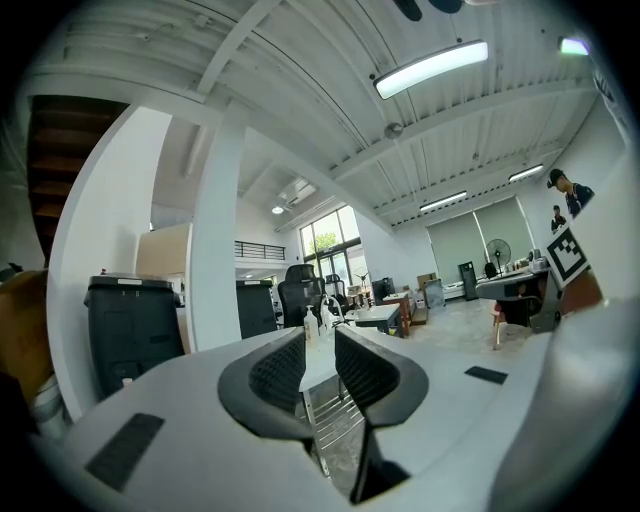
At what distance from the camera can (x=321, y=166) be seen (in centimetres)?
199.7

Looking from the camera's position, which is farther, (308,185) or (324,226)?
(324,226)

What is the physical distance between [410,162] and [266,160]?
4.90m

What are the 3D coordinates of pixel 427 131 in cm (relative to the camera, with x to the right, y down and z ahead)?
(137.2, -159.6, 139.4)

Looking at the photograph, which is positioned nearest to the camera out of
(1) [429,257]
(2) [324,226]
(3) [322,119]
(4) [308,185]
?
(3) [322,119]

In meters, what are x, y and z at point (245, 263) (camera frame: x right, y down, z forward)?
(-3.413, 0.411, 6.384)

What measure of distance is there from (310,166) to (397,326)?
8.329 feet

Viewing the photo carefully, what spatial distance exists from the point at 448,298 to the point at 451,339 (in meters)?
2.97

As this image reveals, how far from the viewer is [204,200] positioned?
67.6cm

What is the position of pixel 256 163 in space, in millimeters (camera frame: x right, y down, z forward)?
(-2443, -3427, 4949)

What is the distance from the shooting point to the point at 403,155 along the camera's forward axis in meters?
2.04

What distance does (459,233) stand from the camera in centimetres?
417.1

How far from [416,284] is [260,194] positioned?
7436 millimetres

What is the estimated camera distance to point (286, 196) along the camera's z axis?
21.854 feet

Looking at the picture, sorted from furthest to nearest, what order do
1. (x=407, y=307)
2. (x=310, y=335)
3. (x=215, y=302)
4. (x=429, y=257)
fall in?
(x=429, y=257) → (x=407, y=307) → (x=310, y=335) → (x=215, y=302)

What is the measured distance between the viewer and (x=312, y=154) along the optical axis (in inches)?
72.40

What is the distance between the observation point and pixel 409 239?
501.4 centimetres

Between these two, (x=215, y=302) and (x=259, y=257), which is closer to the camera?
(x=215, y=302)

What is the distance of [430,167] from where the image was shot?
7.771ft

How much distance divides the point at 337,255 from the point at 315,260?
118.1 centimetres

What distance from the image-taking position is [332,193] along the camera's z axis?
8.152ft

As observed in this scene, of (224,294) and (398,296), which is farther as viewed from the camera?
(398,296)

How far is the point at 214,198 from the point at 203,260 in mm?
365
